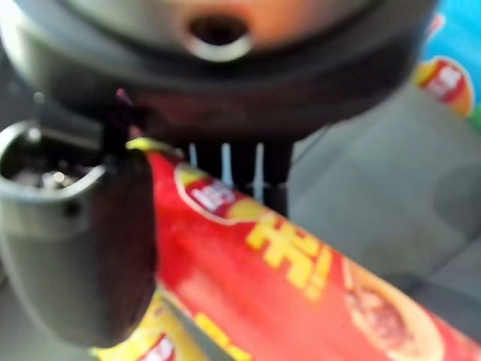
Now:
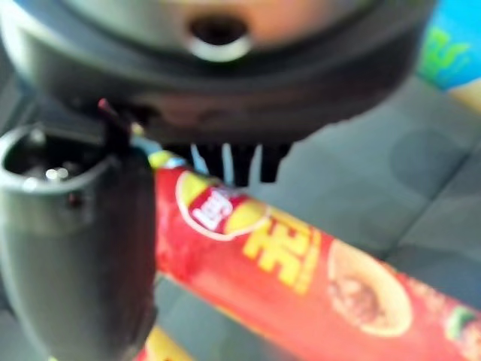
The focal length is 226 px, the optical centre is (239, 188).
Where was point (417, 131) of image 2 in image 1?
[467, 168]
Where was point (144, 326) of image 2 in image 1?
on the gripper
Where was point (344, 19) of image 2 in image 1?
on the gripper
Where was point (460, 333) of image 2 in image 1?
out of view
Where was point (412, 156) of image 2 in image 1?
[458, 194]
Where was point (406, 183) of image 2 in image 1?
[447, 220]
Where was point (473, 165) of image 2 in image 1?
out of view
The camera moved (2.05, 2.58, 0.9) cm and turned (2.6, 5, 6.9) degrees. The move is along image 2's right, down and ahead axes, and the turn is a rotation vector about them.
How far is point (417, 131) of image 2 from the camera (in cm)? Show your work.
Same point in image 1: (467, 168)
Lens distortion: small
Without the rotation = (467, 168) rotated by (-2.6, -5, -6.9) degrees = (426, 156)
Parallax in y = 156 - 131 = 25 px
Pixels from centre = 156 - 188 = -32 px
Depth = (focal length * move down - pixels from centre * move ahead) / parallax = (226 * 2.58 - (-32) * 0.9) / 25 = (583.08 - (-28.8)) / 25 = 611.88 / 25 = 24.5 cm
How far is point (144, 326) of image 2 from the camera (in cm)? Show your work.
Same point in image 1: it moves with the camera, so can't triangulate
Depth: about 7.9 cm
